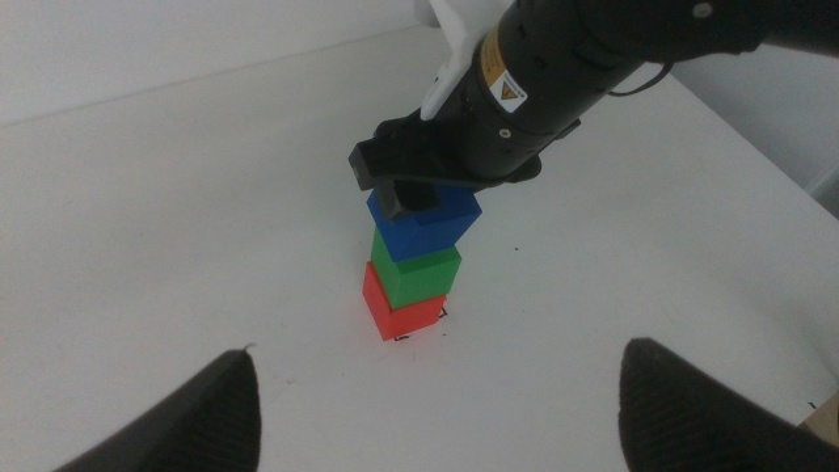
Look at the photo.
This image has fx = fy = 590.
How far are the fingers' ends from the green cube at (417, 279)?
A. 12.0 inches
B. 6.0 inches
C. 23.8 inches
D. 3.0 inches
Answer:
A.
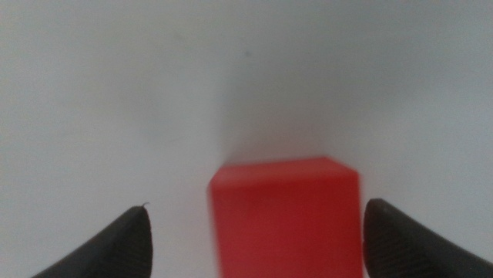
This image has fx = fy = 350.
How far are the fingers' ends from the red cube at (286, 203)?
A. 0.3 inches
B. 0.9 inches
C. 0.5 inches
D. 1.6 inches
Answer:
B.
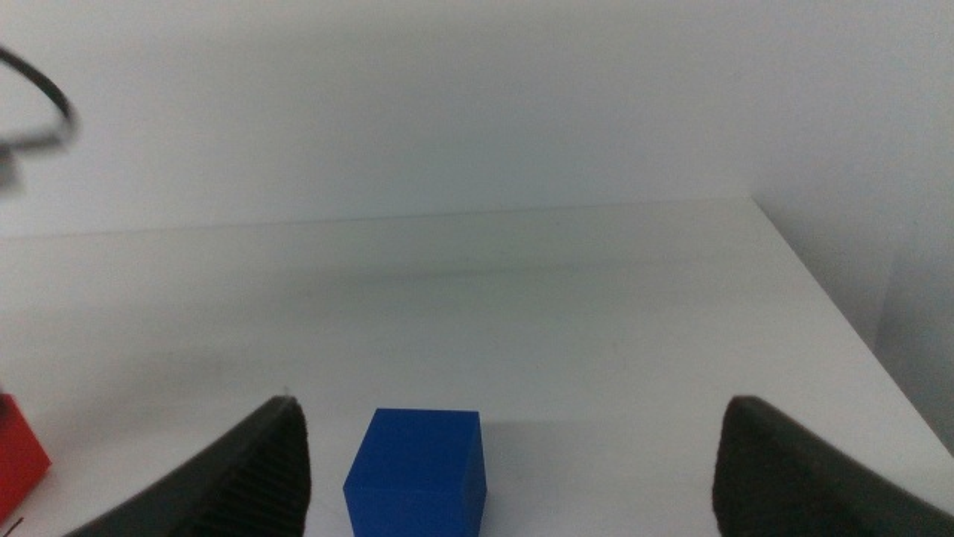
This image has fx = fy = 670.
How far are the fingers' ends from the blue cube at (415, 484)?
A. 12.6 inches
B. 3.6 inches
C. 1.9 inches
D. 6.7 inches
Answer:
D.
